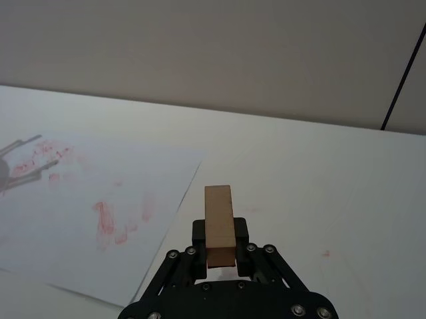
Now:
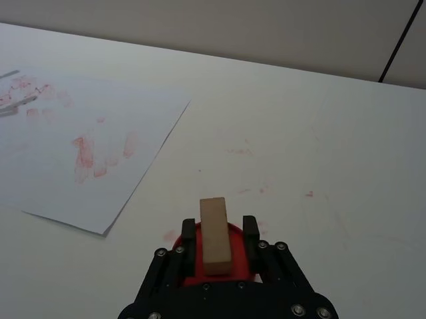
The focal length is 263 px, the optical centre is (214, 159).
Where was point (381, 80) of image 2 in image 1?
[383, 128]
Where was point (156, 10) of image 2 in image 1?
[167, 74]
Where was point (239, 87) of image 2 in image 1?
[249, 142]
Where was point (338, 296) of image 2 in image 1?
out of view
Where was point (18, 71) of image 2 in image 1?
[41, 135]
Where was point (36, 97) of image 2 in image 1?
[57, 161]
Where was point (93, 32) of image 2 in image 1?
[108, 93]
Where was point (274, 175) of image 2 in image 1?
[290, 234]
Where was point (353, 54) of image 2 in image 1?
[355, 106]
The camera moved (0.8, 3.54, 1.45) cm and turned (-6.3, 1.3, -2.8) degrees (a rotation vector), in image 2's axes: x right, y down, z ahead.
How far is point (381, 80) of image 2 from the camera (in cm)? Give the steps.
Same point in image 1: (383, 128)
Lens distortion: small
With the camera's turn undone = (383, 128) rotated by (6.3, -1.3, 2.8) degrees = (380, 107)
Disparity in y = 107 − 80 = 27 px
Pixels from centre = 107 − 159 = -52 px
Depth = (focal length × move down − pixels from centre × move ahead) ÷ disparity = (263 × 3.54 − (-52) × 1.45) ÷ 27 = (931.02 − (-75.4)) ÷ 27 = 1006.42 ÷ 27 = 37.3 cm
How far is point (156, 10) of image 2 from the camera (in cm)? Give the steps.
Same point in image 1: (167, 74)
Lens distortion: small
With the camera's turn undone = (167, 74) rotated by (6.3, -1.3, 2.8) degrees = (164, 38)
Disparity in y = 38 − 10 = 28 px
Pixels from centre = 38 − 159 = -121 px
Depth = (focal length × move down − pixels from centre × move ahead) ÷ disparity = (263 × 3.54 − (-121) × 1.45) ÷ 28 = (931.02 − (-175.45)) ÷ 28 = 1106.47 ÷ 28 = 39.5 cm
